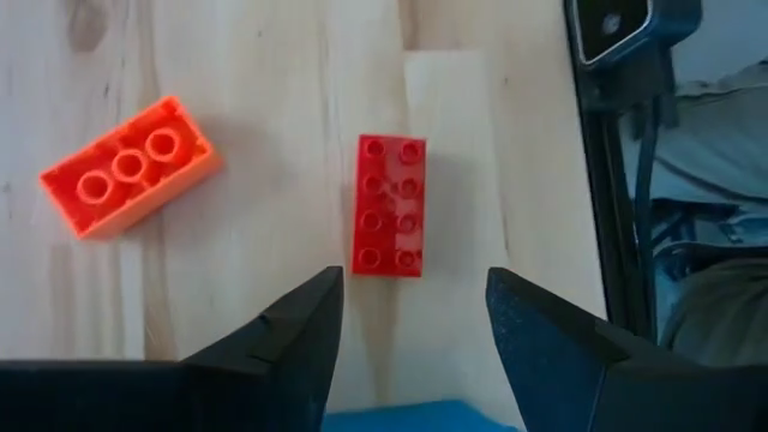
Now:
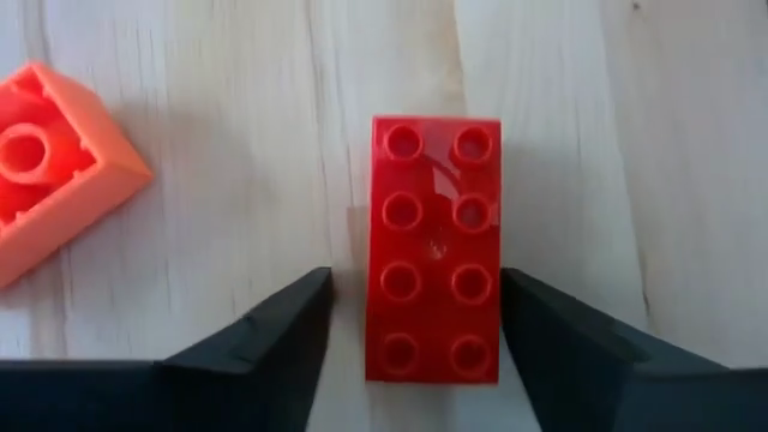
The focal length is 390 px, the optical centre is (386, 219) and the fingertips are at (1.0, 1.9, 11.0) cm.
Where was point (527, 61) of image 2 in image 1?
[445, 106]
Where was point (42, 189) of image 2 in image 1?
[172, 165]
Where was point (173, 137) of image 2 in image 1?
[235, 138]
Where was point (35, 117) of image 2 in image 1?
[170, 124]
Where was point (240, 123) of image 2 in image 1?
[277, 131]
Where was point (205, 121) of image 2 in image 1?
[256, 130]
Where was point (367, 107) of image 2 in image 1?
[353, 127]
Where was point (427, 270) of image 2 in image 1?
[384, 216]
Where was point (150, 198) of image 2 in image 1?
[222, 175]
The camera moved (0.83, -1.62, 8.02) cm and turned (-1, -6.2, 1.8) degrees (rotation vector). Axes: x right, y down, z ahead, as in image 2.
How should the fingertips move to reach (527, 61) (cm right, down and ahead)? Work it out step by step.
Match in image 1: (445, 106)
Lens distortion: small
With the camera's turn undone = (445, 106) rotated by (1, 6.2, -1.8) degrees = (486, 93)
Shift in x = 486 - 527 = -41 px
Pixels from centre = 486 - 386 = 100 px
Depth = (focal length * move right - pixels from centre * move ahead) / shift = (390 * 0.83 - 100 * 8.02) / (-41) = (323.7 - 802) / (-41) = -478.3 / (-41) = 11.7 cm
Right of the camera = (x - centre x) * depth / focal length = (527 - 386) * 11.7 / 390 = 4.2 cm
Down from the camera = (y - centre y) * depth / focal length = (61 - 219) * 11.7 / 390 = -4.7 cm
From the fingertips = (right, down, depth) - fingertips = (4.2, -4.7, 11.7) - (1.0, 1.9, 11.0) = (3.2, -6.6, 0.7) cm
If I closed now, would that point be between the fingertips? no
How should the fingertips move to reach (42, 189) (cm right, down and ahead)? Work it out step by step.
Match in image 1: (172, 165)
Lens distortion: small
With the camera's turn undone = (172, 165) rotated by (1, 6.2, -1.8) degrees = (222, 167)
Shift in x = 222 - 42 = 180 px
Pixels from centre = 222 - 386 = -164 px
Depth = (focal length * move right - pixels from centre * move ahead) / shift = (390 * 0.83 - (-164) * 8.02) / 180 = (323.7 - (-1315.28)) / 180 = 1638.98 / 180 = 9.1 cm
Right of the camera: about -8.2 cm
Down from the camera: about -0.7 cm
From the fingertips = (right, down, depth) - fingertips = (-8.2, -0.7, 9.1) - (1.0, 1.9, 11.0) = (-9.2, -2.6, -1.9) cm
If I closed now, would that point be between the fingertips? no
